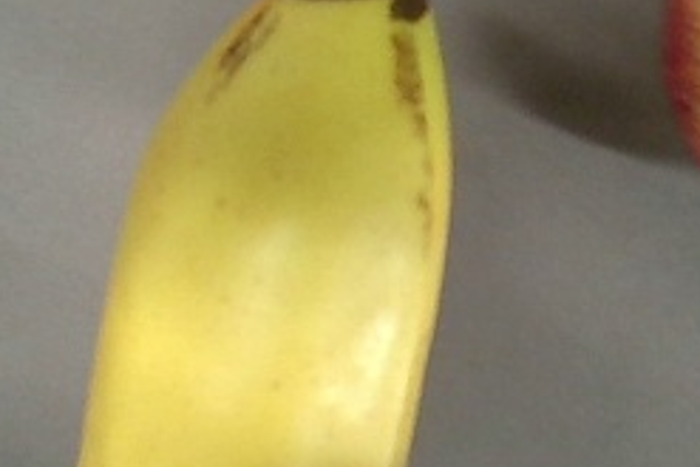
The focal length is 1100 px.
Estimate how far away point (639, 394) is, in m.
0.226
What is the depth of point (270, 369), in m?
0.111
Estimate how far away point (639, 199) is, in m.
0.212
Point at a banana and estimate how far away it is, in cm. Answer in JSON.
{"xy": [276, 275], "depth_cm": 10.9}
